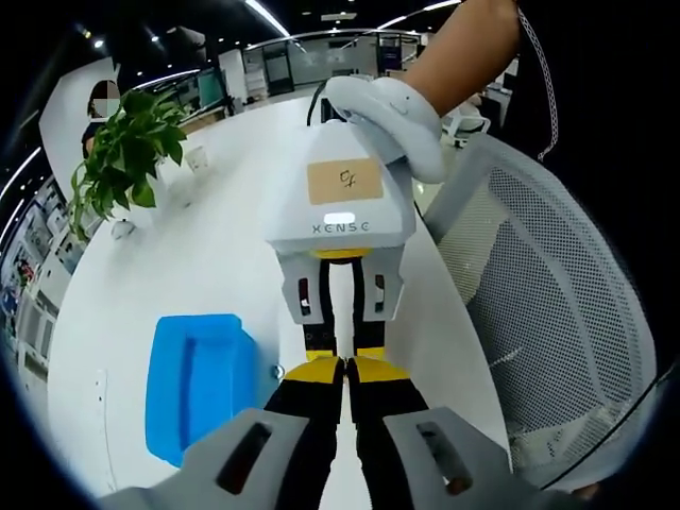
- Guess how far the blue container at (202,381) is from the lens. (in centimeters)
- ~19.0cm
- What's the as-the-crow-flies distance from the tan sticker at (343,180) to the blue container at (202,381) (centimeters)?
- ~26.4cm
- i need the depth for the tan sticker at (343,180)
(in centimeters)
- ~7.3cm
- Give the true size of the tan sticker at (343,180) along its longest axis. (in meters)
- ~0.025m
